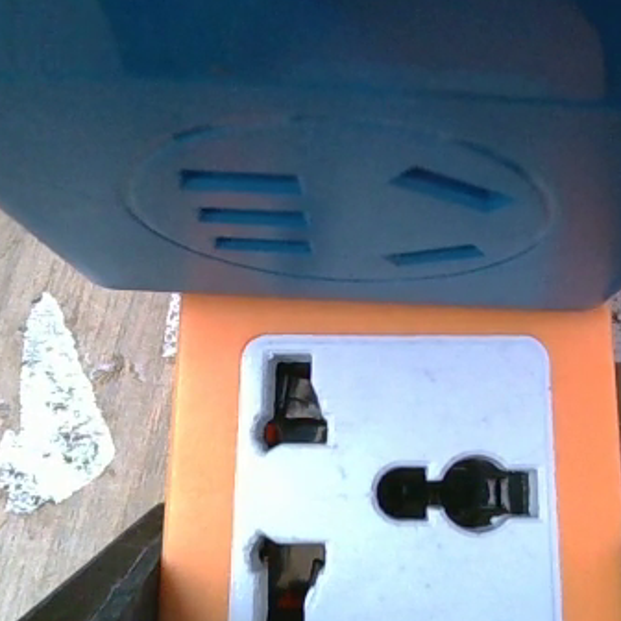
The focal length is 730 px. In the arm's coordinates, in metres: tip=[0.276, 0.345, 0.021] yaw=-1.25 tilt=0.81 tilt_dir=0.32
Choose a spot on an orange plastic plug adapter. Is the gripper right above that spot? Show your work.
Orange plastic plug adapter: pixel (198, 584)
Going straight down, the gripper lands at: (392, 541)
Gap right in the image ≈ -0.021 m
Gap up in the image ≈ -0.005 m
Image right, in the arm's axes = (cos(yaw), sin(yaw)) = (cos(-1.25), sin(-1.25)) = (0.315, -0.949)
Image up, in the arm's axes = (-sin(yaw), cos(yaw)) = (0.949, 0.315)
Move = gap right · image right + gap up · image up = -0.021 · (0.315, -0.949) + (-0.005) · (0.949, 0.315) = (-0.011, 0.018) m
New position = tip + move = (0.276, 0.345) + (-0.011, 0.018) = (0.265, 0.363) m
Length of the move = √((-0.011)² + 0.018²) = 0.021 m
Lined up (within 0.02 m)? 0.021 ≥ 0.02, so no
